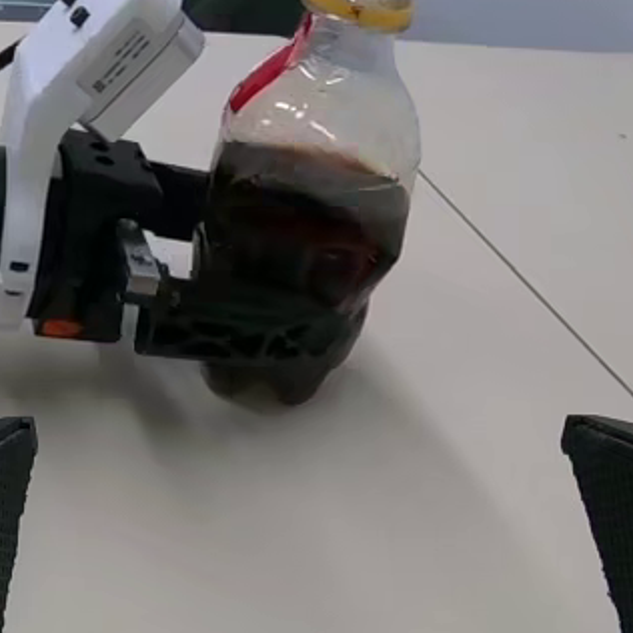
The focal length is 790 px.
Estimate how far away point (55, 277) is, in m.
0.253
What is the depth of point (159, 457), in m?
0.284
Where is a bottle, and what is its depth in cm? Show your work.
Pixel: (317, 157)
Edge pixels: (218, 147), (410, 189)
Apparent size = √((410 - 218)² + (189 - 147)²) = 197 px
Physical size ≈ 6.9 cm
Depth = focal length × physical size / apparent size = 790 × 6.9 / 197 = 27.7 cm
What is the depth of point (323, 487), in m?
0.287
